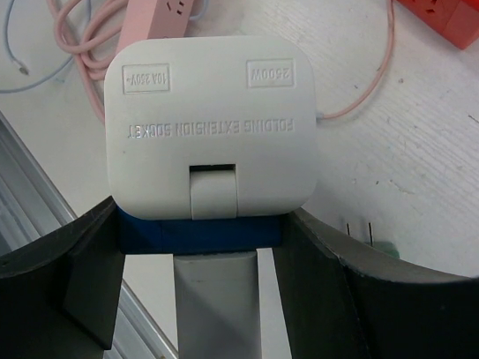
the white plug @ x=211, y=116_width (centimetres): 6
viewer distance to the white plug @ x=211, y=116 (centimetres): 10
